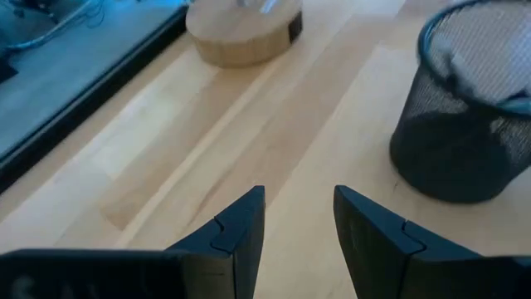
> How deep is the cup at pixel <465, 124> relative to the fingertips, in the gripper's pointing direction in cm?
approximately 4 cm
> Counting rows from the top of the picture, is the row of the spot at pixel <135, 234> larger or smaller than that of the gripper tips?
larger
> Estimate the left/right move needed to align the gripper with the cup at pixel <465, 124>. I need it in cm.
right by 9 cm
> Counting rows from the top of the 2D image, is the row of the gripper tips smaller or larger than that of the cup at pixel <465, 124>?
larger
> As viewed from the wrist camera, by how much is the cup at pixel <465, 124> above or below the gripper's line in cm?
up by 2 cm
